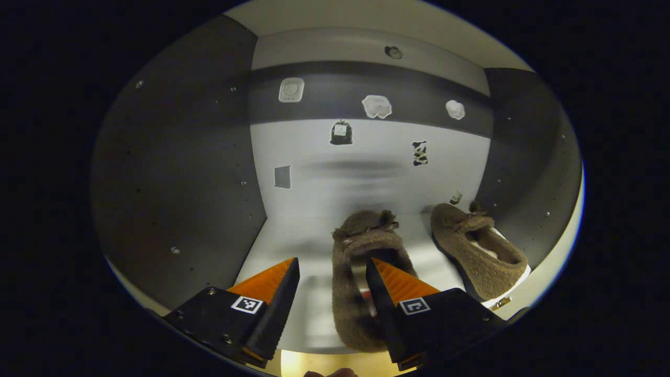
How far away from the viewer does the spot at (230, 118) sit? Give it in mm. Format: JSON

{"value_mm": 159}

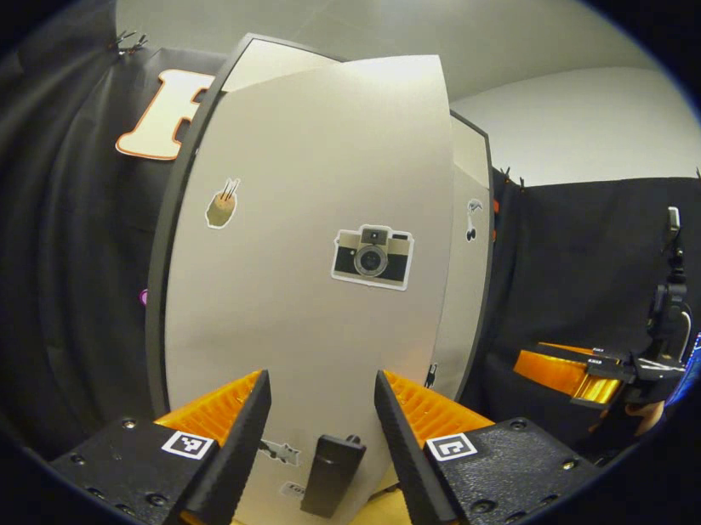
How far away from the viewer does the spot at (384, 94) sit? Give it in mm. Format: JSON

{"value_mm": 172}

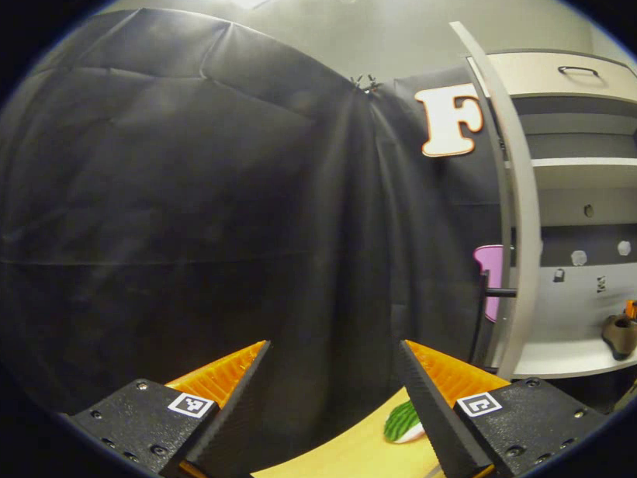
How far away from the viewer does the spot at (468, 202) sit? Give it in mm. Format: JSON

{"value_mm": 582}

